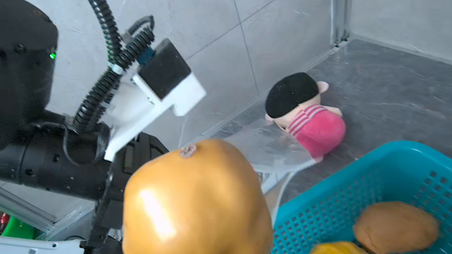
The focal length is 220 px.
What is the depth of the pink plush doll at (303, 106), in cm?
42.7
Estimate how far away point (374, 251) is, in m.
0.290
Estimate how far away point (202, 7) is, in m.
0.505
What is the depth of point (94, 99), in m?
0.153
